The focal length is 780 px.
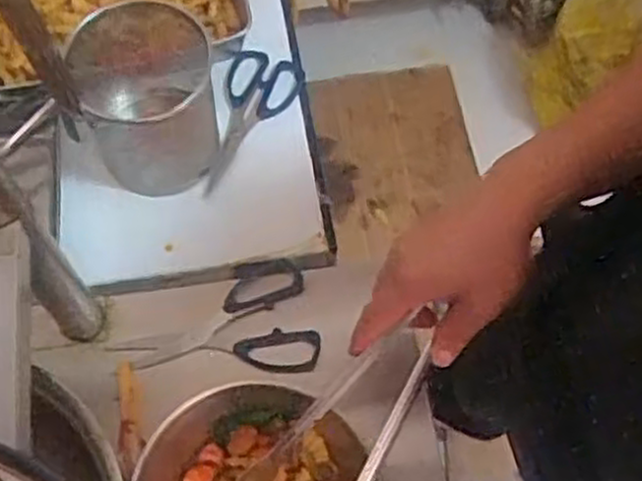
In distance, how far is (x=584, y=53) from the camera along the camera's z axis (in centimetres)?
154.9

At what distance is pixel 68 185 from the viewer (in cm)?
81.2

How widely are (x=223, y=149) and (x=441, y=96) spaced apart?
3.392 ft

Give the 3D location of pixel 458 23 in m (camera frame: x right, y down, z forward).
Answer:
(0.317, -0.504, 1.822)

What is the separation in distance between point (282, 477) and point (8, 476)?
0.310m

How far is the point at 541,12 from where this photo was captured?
1.632 meters

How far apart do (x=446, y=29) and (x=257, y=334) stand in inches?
51.45

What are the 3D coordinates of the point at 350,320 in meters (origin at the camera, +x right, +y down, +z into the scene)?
(0.026, 0.072, 0.711)

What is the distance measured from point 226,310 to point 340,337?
0.340 feet

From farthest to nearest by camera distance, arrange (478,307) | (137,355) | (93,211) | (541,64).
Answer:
(541,64) → (93,211) → (137,355) → (478,307)

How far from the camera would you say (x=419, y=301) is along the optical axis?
20.94 inches

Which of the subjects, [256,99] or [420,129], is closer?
[256,99]

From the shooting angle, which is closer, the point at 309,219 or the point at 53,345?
the point at 53,345

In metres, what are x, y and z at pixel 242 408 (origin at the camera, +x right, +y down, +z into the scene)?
(-0.063, 0.136, 0.633)

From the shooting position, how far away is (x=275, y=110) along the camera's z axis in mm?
857

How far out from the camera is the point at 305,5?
161.6 cm

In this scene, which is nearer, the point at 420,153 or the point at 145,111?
the point at 145,111

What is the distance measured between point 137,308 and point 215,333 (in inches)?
2.96

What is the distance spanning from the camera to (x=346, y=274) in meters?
0.744

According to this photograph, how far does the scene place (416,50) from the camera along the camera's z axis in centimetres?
179.2

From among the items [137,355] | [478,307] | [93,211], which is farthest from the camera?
[93,211]

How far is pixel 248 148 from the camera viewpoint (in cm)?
83.8

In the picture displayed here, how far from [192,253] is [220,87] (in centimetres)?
20.3
